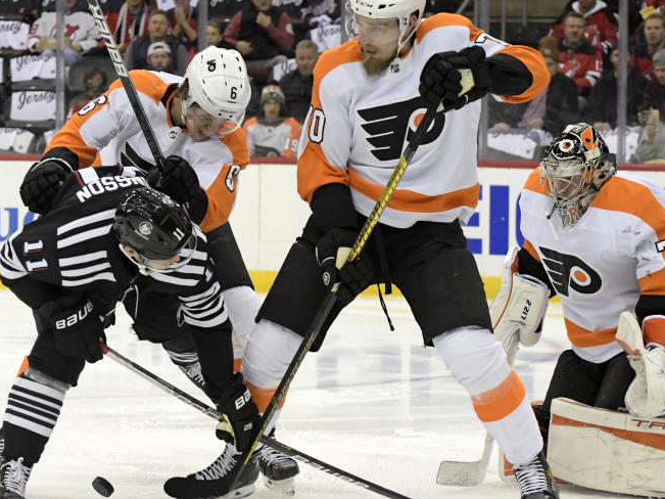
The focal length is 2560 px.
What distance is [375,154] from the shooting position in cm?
584

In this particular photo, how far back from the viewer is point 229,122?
629cm

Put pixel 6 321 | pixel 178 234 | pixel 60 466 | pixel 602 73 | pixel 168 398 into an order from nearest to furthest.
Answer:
pixel 178 234, pixel 60 466, pixel 168 398, pixel 6 321, pixel 602 73

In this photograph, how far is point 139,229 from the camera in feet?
17.5

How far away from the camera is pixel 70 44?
15448mm

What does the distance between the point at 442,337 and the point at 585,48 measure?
957cm

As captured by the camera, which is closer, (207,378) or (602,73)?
(207,378)

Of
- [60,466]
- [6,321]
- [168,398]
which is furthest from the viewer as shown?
[6,321]

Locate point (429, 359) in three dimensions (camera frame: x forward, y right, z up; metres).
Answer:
(10.58, 0.40, -0.45)

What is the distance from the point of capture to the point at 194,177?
20.0 ft

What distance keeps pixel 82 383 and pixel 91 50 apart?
255 inches

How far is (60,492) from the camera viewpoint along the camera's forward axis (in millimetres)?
6230

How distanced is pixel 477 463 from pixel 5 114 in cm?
925

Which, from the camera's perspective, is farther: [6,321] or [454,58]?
[6,321]

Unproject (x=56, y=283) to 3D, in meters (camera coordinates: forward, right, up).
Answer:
(5.65, -0.61, -0.08)

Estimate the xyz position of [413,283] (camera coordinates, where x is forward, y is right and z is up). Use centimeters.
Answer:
(579, 18, -8)

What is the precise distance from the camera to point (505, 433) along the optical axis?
5.68 meters

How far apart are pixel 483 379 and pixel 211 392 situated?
72cm

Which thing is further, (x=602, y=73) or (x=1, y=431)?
(x=602, y=73)

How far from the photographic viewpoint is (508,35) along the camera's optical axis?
15478 millimetres

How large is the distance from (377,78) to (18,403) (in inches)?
42.2

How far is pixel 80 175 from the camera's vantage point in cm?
582

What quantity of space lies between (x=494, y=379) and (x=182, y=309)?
784mm
